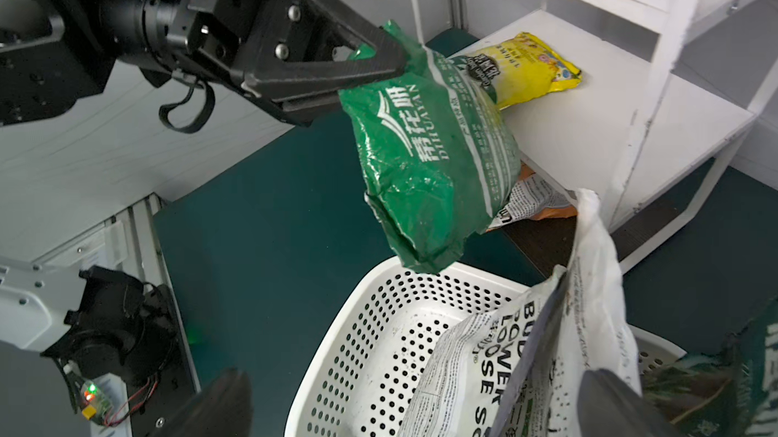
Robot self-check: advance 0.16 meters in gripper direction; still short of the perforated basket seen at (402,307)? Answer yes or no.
Yes
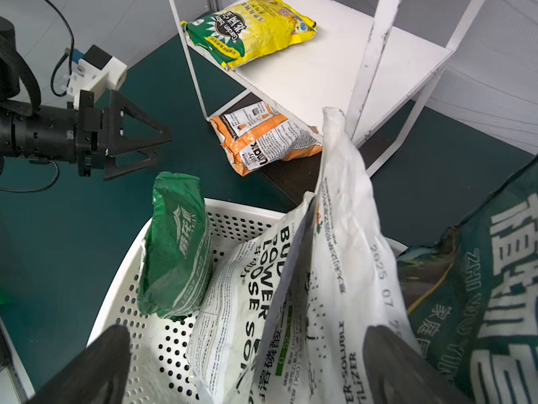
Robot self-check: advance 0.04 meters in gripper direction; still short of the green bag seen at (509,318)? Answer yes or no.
No
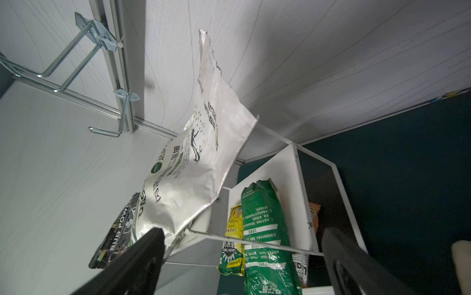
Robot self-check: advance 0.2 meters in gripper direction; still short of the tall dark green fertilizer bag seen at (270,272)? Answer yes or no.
No
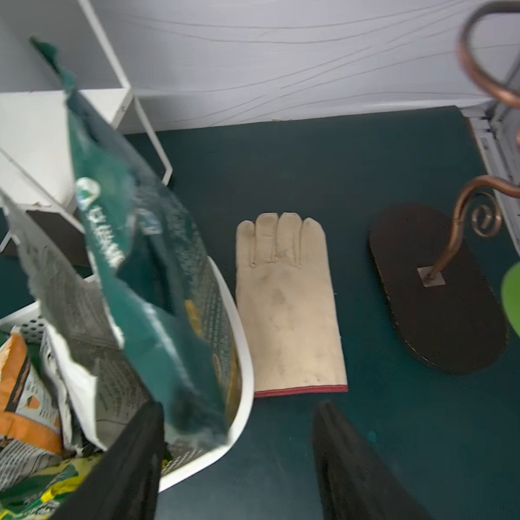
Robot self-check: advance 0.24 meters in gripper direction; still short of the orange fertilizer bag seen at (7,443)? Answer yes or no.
No
